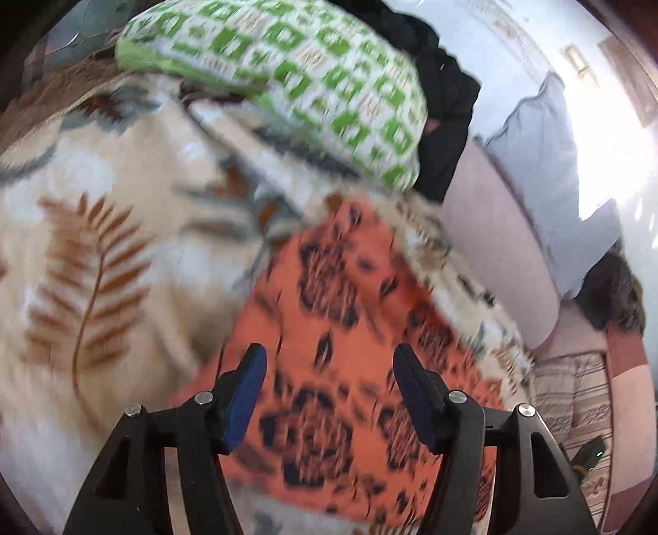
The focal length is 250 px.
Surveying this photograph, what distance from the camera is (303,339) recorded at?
18.3cm

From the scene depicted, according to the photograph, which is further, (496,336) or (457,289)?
(496,336)

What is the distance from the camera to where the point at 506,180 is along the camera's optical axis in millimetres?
450

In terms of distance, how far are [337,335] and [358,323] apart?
0.096 feet

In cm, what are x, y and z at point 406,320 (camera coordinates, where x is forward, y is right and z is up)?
(27.1, 8.8, -4.2)

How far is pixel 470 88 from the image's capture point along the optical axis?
30.3 centimetres

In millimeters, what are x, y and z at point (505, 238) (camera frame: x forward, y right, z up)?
(440, 380, 96)

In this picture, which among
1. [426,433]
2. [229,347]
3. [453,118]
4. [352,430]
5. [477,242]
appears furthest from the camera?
[477,242]

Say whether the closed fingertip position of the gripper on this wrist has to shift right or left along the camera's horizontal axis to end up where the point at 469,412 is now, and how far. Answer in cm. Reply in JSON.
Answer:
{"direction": "right", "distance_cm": 4.5}

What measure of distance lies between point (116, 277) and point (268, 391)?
0.441ft

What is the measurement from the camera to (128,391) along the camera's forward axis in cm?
10.9

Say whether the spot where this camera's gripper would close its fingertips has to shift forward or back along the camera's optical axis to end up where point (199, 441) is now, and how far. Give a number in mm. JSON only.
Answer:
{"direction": "back", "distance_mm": 77}

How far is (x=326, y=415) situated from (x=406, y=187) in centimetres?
30.3

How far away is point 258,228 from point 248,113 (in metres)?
0.184

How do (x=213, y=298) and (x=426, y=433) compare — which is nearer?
(x=426, y=433)

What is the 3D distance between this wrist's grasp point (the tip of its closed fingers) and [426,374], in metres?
0.057

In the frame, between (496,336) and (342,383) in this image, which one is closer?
(342,383)

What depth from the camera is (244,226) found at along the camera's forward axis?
211 mm

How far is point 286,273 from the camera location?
199mm

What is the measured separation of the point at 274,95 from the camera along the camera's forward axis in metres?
0.233

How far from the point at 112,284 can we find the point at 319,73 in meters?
0.285

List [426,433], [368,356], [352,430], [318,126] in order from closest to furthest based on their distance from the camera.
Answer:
1. [426,433]
2. [352,430]
3. [368,356]
4. [318,126]

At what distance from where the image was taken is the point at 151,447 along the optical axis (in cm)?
5.1

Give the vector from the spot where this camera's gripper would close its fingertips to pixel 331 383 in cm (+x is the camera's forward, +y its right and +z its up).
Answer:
(5.2, 0.3, -4.2)

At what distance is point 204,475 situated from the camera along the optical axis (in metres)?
0.043

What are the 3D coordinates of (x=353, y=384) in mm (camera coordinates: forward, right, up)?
(195, 21, -83)

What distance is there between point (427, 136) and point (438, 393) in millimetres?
453
